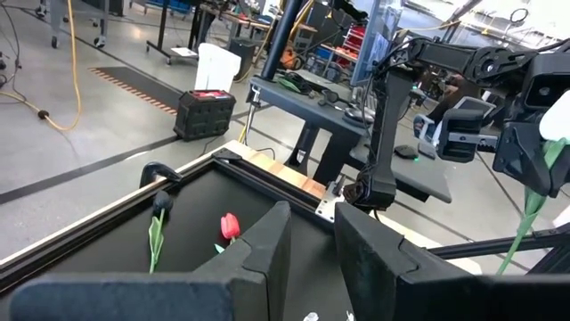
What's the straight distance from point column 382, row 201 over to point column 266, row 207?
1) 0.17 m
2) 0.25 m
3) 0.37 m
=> 2
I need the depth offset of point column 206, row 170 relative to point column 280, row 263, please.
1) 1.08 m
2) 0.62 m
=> 2
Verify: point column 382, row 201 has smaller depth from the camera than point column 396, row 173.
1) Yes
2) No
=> 1
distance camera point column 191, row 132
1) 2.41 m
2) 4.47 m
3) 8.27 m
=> 1
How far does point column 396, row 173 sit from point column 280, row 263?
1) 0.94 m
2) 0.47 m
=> 1
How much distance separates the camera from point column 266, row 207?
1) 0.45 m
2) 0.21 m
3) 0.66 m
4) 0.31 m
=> 3
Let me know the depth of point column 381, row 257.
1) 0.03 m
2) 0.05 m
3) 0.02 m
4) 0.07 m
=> 4
